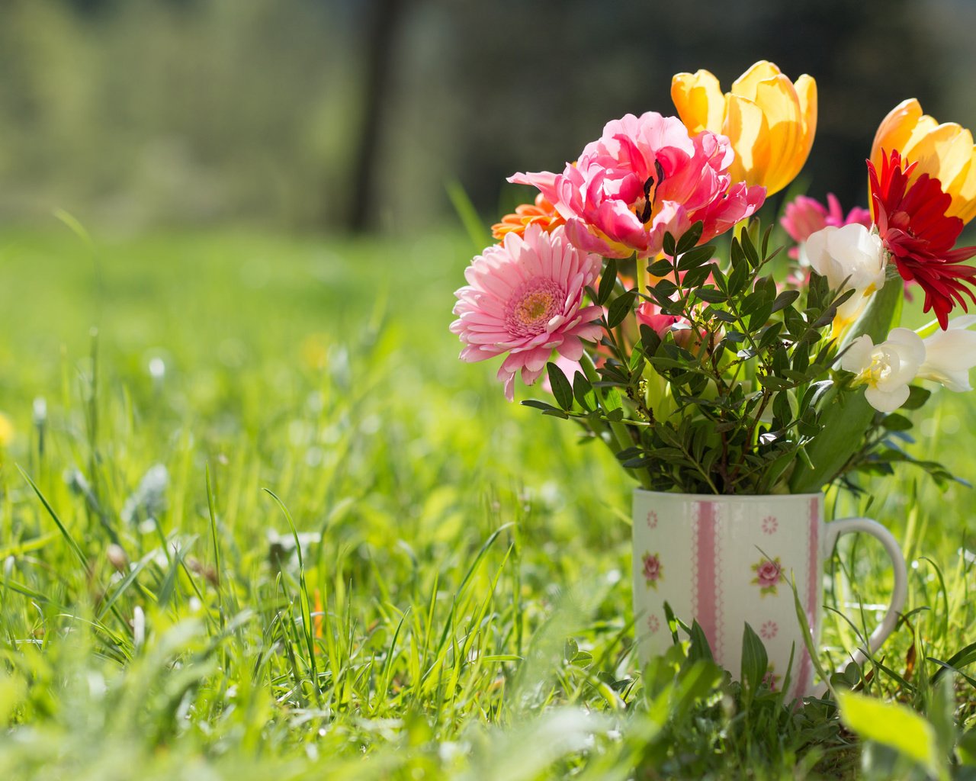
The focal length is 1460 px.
What does the white ceramic mug at <743, 573> measure lengthwise (millimetres)? Just the number.
118
Before I pick it up, is the white ceramic mug at <743, 573> wider than 40 mm? Reply YES or NO.
YES.
I'm curious how wide the yellow tulip at <753, 120> is. [millimetres] Just the number.
67
How wide does the green stem at <613, 425> measure (millimetres)? Just the number.
6
How much jaw opening does the mug handle at <895, 564> require (millimetres)? Just the number.
35
How far off is the green leaf at <845, 403> from the yellow tulip at <753, 120> (millimetres)? Just the number.
128
Work out how long the pink flower at <645, 188> is. [millimetres] Just the number.
104
